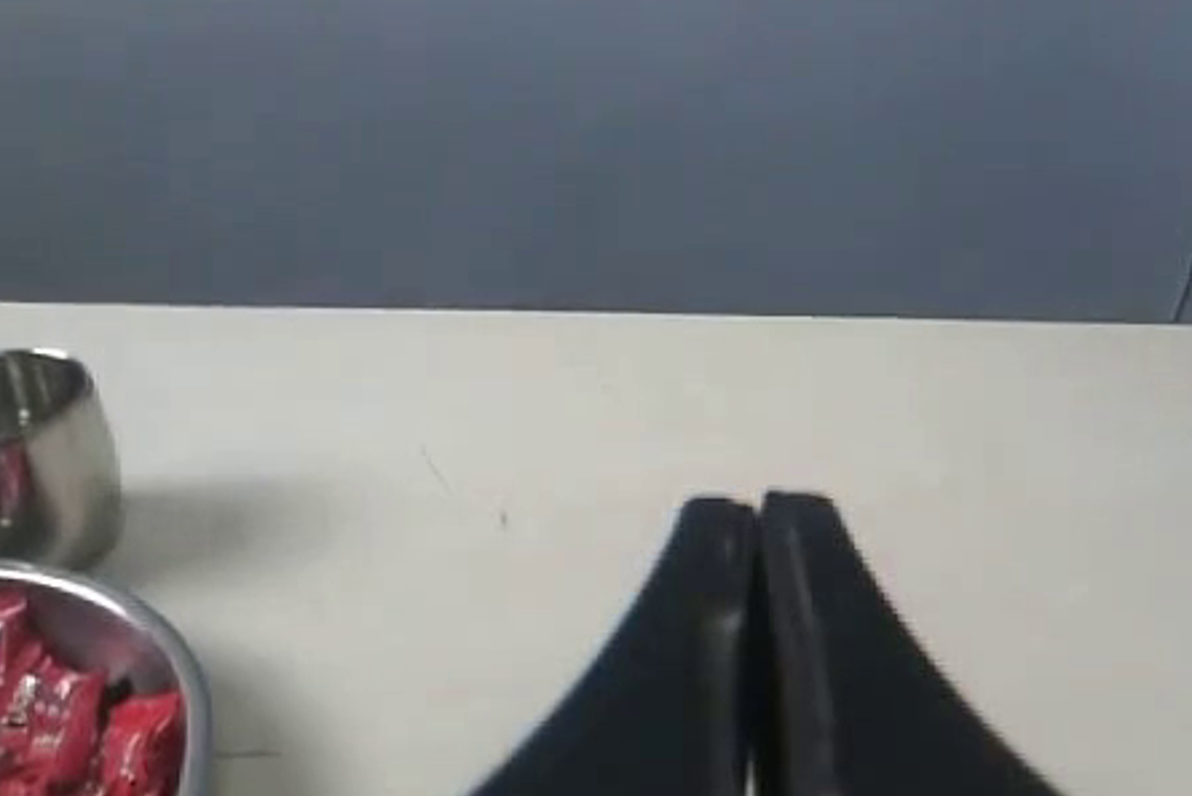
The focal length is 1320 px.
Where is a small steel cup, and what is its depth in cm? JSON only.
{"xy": [14, 465], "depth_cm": 49.3}
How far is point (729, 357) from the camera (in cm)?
70.0
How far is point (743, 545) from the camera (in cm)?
10.3
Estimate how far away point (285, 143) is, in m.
0.93
